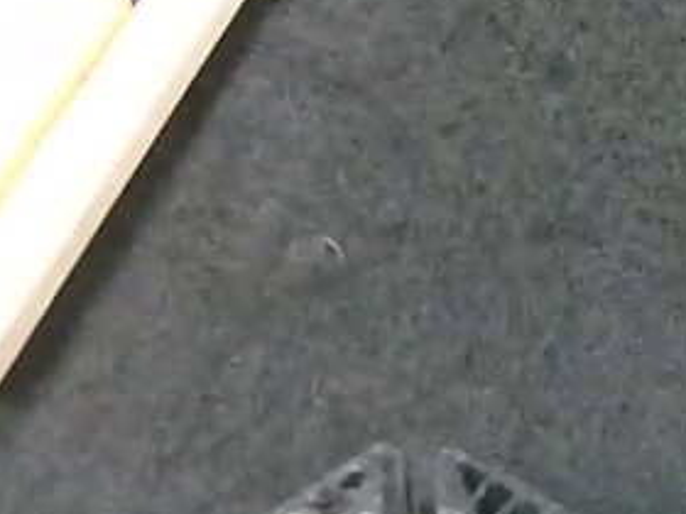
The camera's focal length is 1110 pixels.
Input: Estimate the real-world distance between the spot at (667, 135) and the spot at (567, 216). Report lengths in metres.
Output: 0.024
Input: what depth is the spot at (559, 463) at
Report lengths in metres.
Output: 0.161
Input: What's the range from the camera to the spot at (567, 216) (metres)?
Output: 0.174
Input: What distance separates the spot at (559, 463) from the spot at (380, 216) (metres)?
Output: 0.046
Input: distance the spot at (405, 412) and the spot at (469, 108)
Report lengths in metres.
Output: 0.051
